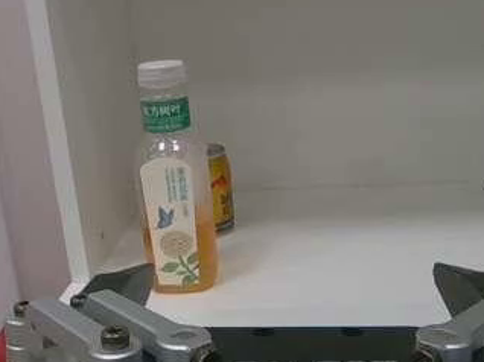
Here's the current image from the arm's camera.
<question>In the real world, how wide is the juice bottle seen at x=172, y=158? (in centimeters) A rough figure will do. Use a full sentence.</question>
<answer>Measured across, the juice bottle seen at x=172, y=158 comes to 6 cm.</answer>
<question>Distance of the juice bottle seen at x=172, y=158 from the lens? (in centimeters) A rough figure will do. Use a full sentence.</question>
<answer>The juice bottle seen at x=172, y=158 lies at roughly 50 cm from the camera.</answer>
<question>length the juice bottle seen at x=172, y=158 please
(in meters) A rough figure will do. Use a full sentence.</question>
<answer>A ruler laid along the juice bottle seen at x=172, y=158 would read about 0.20 m.</answer>
